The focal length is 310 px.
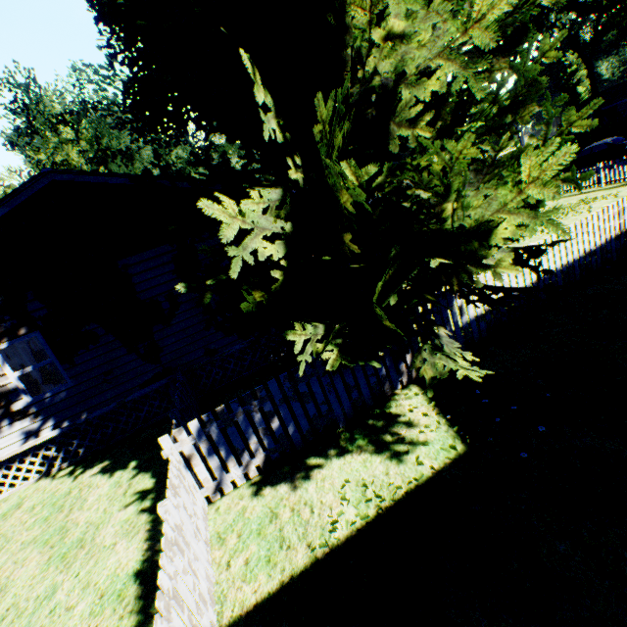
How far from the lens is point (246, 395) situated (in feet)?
16.8

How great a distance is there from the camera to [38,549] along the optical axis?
567 centimetres

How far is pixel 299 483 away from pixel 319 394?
56.9 inches

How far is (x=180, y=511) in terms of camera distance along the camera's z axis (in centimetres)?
388

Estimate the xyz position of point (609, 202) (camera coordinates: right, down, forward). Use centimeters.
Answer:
(1321, -496, 1398)

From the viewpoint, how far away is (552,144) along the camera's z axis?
3471mm

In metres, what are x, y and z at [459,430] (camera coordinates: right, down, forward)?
(2.25, 1.80, 4.82)

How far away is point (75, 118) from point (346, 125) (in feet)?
217

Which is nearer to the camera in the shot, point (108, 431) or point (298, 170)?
point (298, 170)

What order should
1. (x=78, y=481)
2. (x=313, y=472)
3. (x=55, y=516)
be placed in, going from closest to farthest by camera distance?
1. (x=313, y=472)
2. (x=55, y=516)
3. (x=78, y=481)

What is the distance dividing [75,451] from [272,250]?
9.43 metres

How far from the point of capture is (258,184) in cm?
445

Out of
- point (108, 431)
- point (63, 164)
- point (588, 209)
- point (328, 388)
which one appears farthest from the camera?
point (63, 164)

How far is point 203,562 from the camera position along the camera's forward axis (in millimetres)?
3848

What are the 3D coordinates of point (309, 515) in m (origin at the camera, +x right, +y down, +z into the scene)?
(-0.06, 2.81, 4.35)

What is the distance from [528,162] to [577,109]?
208 feet

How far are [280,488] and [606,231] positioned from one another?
9.98 meters

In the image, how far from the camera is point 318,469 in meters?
5.09

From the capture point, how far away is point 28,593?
480cm

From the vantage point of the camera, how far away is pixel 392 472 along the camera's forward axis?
4.54m

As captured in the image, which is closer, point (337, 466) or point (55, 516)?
point (337, 466)

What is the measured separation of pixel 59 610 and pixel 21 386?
5.59 meters
